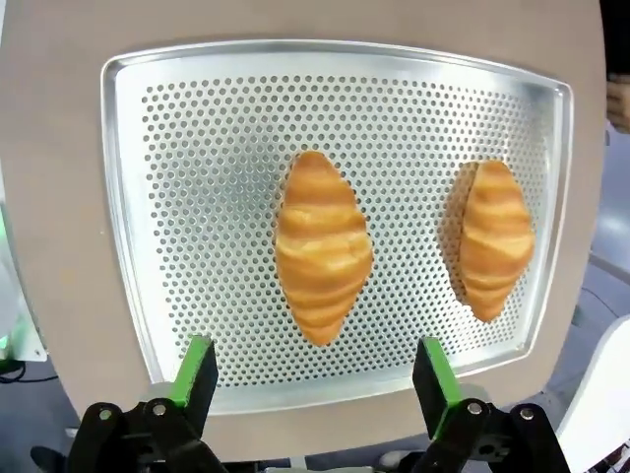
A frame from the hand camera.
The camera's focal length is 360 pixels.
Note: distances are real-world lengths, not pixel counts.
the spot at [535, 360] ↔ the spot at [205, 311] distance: 40 centimetres
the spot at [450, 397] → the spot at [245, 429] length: 30 centimetres
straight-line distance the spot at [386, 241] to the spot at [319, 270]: 8 centimetres
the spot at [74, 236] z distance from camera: 24 centimetres
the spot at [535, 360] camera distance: 38 centimetres
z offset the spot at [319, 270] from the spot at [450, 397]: 13 centimetres
